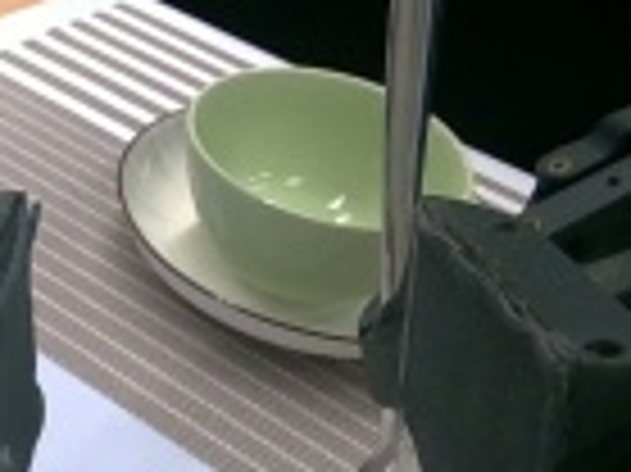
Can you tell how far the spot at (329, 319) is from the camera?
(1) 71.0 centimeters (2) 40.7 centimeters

2

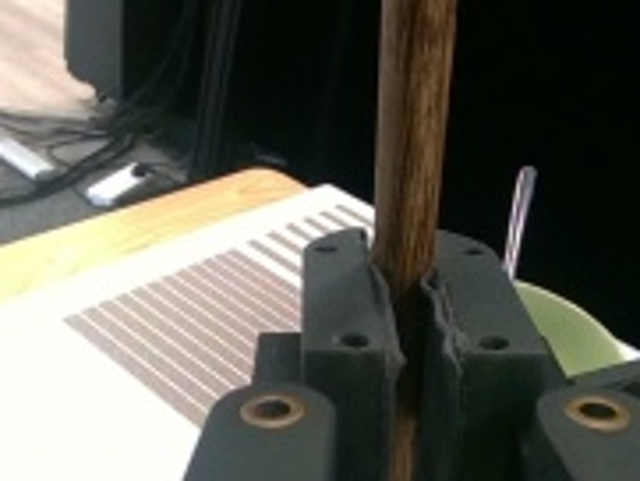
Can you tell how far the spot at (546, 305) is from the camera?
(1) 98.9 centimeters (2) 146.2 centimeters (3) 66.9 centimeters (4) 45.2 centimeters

4

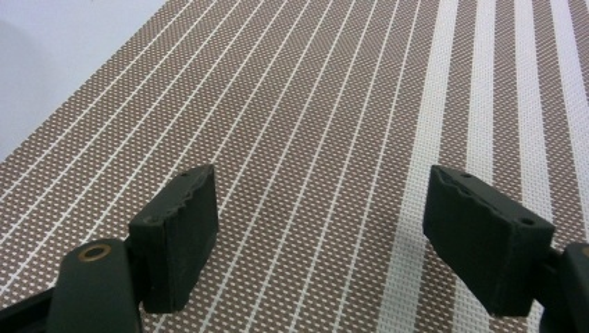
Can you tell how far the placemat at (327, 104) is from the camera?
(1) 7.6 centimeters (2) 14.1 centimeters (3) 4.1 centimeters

2

